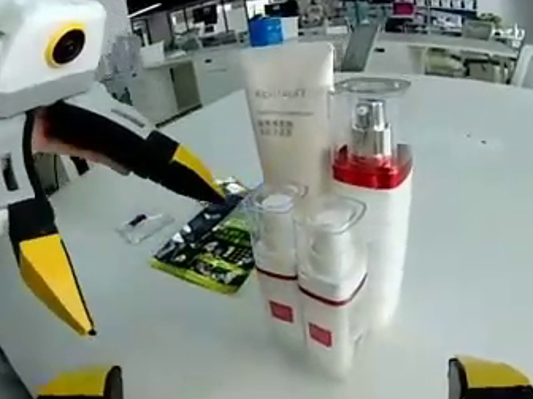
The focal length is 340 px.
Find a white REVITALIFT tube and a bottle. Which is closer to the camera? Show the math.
White REVITALIFT tube: at (291, 78), depth ~ 16.8 cm
Bottle: at (329, 250), depth ~ 14.2 cm
Comparison: 14.2 < 16.8
Answer: bottle
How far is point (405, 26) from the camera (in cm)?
399.8
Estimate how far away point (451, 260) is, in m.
0.268
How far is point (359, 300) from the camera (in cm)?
16.2
